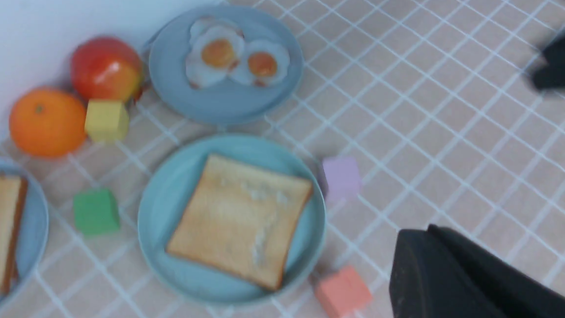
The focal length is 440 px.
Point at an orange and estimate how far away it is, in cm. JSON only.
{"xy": [48, 113], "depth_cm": 45.0}
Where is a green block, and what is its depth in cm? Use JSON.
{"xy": [96, 214], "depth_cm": 42.4}
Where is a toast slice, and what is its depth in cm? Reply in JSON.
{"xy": [234, 232], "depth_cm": 43.0}
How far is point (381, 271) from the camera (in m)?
0.44
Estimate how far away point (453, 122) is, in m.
0.54
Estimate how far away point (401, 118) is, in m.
0.55
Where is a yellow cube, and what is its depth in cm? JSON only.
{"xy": [107, 114], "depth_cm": 47.2}
